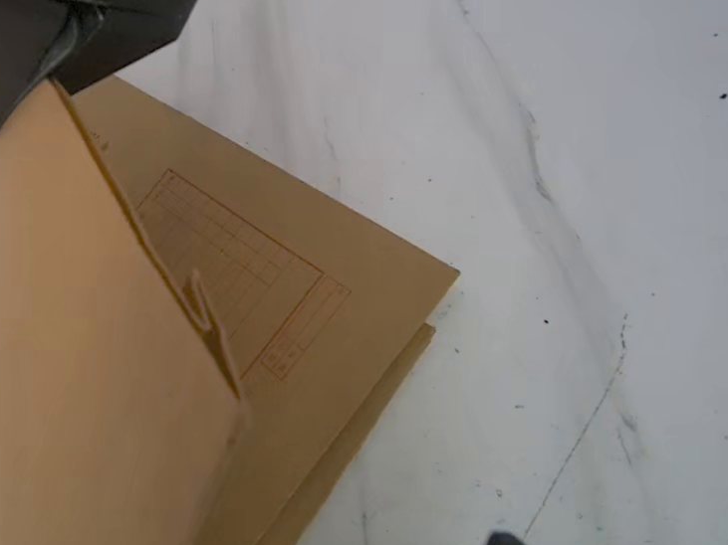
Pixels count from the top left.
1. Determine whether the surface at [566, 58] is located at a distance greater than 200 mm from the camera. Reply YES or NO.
YES
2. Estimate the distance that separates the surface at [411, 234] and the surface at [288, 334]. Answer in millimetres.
73 mm
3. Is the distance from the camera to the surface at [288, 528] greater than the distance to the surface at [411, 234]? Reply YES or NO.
NO
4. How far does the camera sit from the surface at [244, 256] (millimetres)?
348 mm
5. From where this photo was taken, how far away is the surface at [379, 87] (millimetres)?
382 mm
